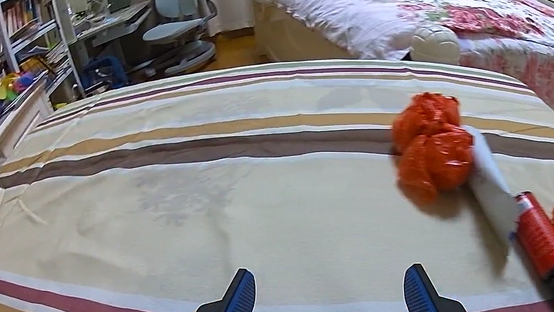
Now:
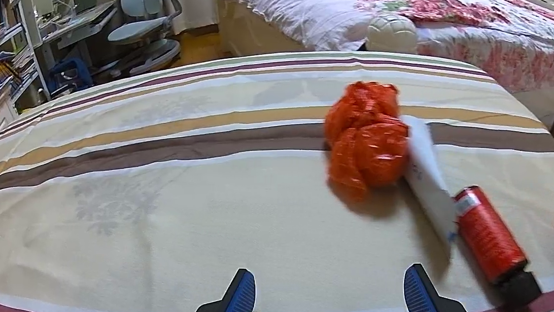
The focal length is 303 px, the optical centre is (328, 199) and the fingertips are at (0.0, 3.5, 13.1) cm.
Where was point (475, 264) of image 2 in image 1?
[528, 261]
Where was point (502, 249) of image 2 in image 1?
[552, 247]
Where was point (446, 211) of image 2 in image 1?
[508, 212]
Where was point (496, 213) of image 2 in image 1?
[546, 216]
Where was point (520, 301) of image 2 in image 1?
out of view
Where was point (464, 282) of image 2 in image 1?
[519, 277]
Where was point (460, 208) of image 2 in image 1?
[519, 210]
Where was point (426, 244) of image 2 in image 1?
[486, 242]
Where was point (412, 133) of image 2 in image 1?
[475, 142]
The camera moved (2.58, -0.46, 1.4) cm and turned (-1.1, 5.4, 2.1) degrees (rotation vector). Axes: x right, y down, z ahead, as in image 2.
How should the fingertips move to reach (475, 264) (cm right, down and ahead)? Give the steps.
Match in image 1: (528, 261)
Lens distortion: too large to triangulate
Depth by eye ≈ 14.4 cm
Right of the camera ≈ 7.7 cm
Down from the camera ≈ 3.4 cm
Offset = (right, down, depth) - fingertips = (7.7, 3.4, 14.4) - (0.0, 3.5, 13.1) = (7.7, -0.1, 1.3) cm
Is that point where the fingertips would close? no
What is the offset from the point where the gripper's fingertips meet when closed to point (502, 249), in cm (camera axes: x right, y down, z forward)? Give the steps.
Match in image 1: (552, 247)
Lens distortion: too large to triangulate
Depth by eye ≈ 12.7 cm
Right of the camera ≈ 8.3 cm
Down from the camera ≈ 2.4 cm
Offset = (right, down, depth) - fingertips = (8.3, 2.4, 12.7) - (0.0, 3.5, 13.1) = (8.3, -1.1, -0.4) cm
Is that point where the fingertips would close? no
